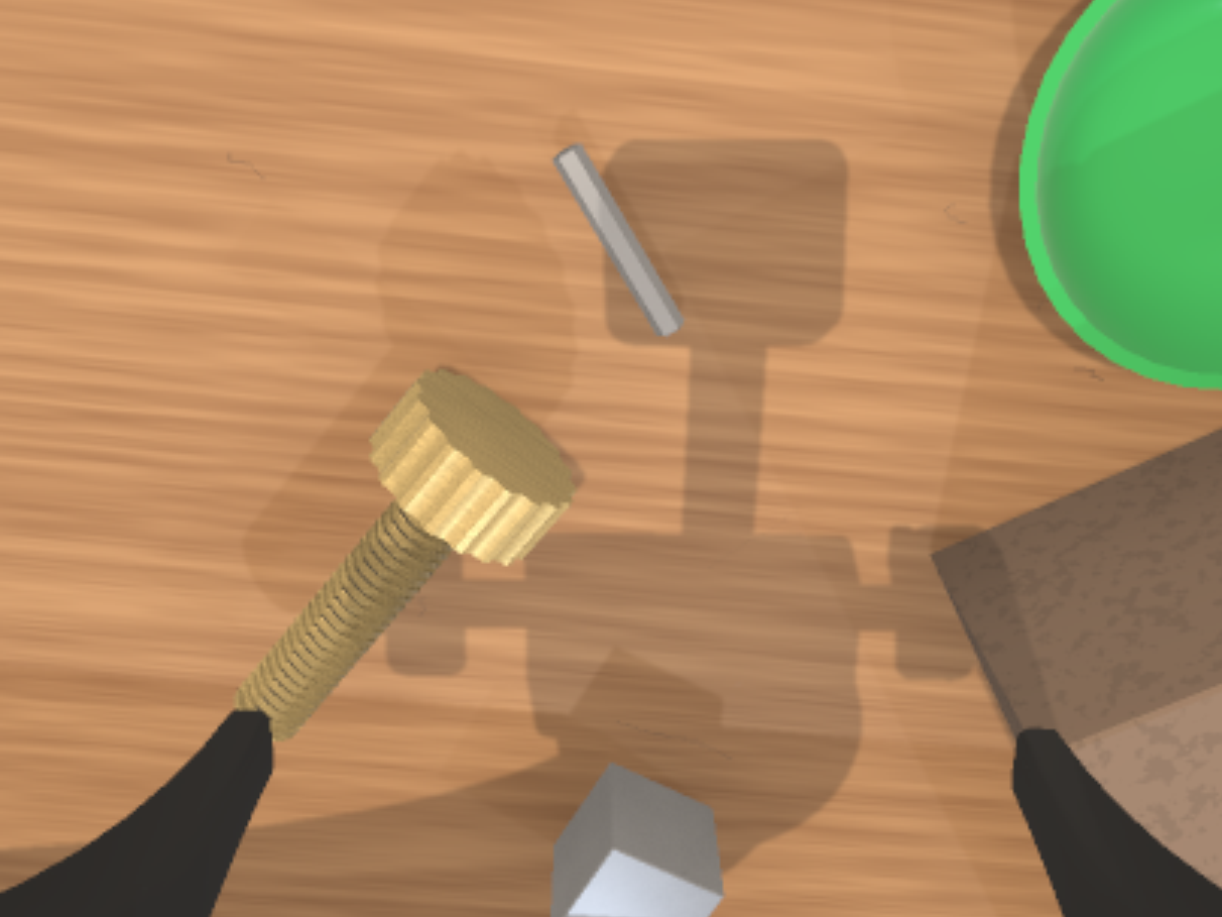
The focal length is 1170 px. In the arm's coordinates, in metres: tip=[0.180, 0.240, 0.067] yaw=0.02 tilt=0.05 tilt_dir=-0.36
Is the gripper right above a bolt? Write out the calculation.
Bolt: at (458, 494)
Spot straight below the gripper: (621, 403)
Offset right in the picture ≈ -0.030 m
Offset up in the picture ≈ -0.002 m
Picture right, in the arm's axes = (cos(yaw), sin(yaw)) = (cos(0.02), sin(0.02)) = (1.000, 0.020)
Picture up, in the arm's axes = (-sin(yaw), cos(yaw)) = (-0.020, 1.000)
Move = offset right × picture right + offset up × picture up = -0.030 × (1.000, 0.020) + (-0.002) × (-0.020, 1.000) = (-0.030, -0.003) m
New position = tip + move = (0.180, 0.240) + (-0.030, -0.003) = (0.150, 0.237) m
Length of the move = √((-0.030)² + (-0.003)²) = 0.030 m
Lined up (within 0.02 m)? 0.030 ≥ 0.02, so no
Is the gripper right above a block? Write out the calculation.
Block: at (636, 873)
Spot straight below the gripper: (621, 403)
Offset right in the picture ≈ 0.003 m
Offset up in the picture ≈ -0.098 m
Picture right, in the arm's axes = (cos(yaw), sin(yaw)) = (cos(0.02), sin(0.02)) = (1.000, 0.020)
Picture up, in the arm's axes = (-sin(yaw), cos(yaw)) = (-0.020, 1.000)
Move = offset right × picture right + offset up × picture up = 0.003 × (1.000, 0.020) + (-0.098) × (-0.020, 1.000) = (0.005, -0.098) m
New position = tip + move = (0.180, 0.240) + (0.005, -0.098) = (0.185, 0.142) m
Length of the move = √(0.005² + (-0.098)²) = 0.098 m
Lined up (within 0.02 m)? 0.098 ≥ 0.02, so no
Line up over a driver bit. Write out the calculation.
Driver bit: at (618, 240)
Spot straight below the gripper: (621, 403)
Offset right in the picture ≈ -0.001 m
Offset up in the picture ≈ 0.036 m
Picture right, in the arm's axes = (cos(yaw), sin(yaw)) = (cos(0.02), sin(0.02)) = (1.000, 0.020)
Picture up, in the arm's axes = (-sin(yaw), cos(yaw)) = (-0.020, 1.000)
Move = offset right × picture right + offset up × picture up = -0.001 × (1.000, 0.020) + 0.036 × (-0.020, 1.000) = (-0.002, 0.036) m
New position = tip + move = (0.180, 0.240) + (-0.002, 0.036) = (0.178, 0.276) m
Length of the move = √((-0.002)² + 0.036²) = 0.036 m
Lined up before moving (within 0.02 m)? 0.036 ≥ 0.02, so no
